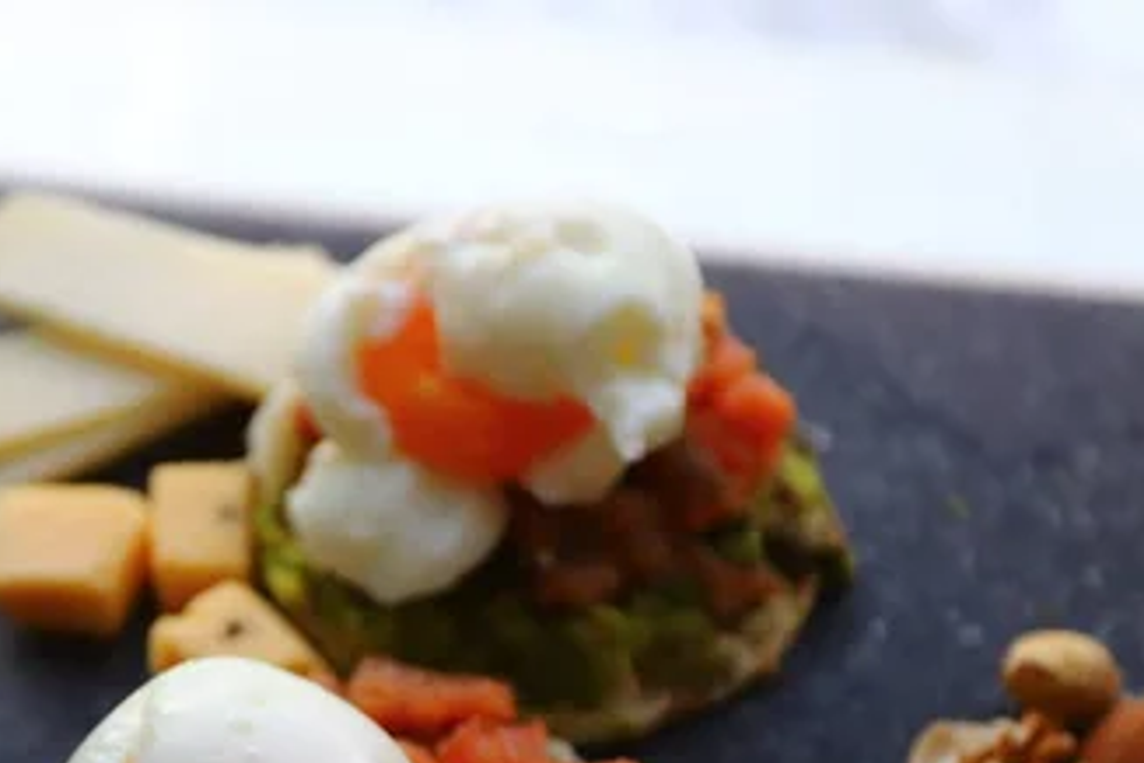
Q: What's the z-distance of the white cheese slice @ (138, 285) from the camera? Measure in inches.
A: 19.0 in
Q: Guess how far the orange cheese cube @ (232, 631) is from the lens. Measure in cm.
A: 44.0 cm
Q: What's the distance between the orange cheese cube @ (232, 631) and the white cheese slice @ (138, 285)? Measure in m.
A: 0.071 m
